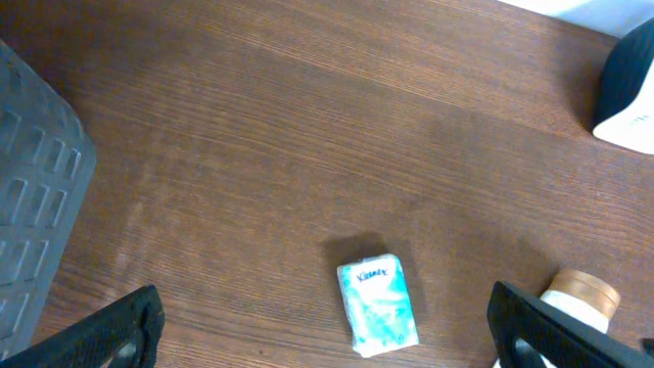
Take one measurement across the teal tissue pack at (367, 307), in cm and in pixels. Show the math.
Physical size ~ 5.3 cm
Edge pixels: (346, 312), (408, 298)
Size in pixels = sqrt((408 - 346)**2 + (312 - 298)**2) = 64 px
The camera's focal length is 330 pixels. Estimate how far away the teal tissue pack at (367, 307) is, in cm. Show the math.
Distance = focal length * physical size / size in pixels = 330 * 5.3 / 64 = 27.3 cm
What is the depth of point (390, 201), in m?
0.324
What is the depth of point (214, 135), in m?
0.316
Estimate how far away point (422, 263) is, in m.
0.316
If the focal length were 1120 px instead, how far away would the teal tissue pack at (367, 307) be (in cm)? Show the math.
Distance = focal length * physical size / size in pixels = 1120 * 5.3 / 64 = 92.8 cm
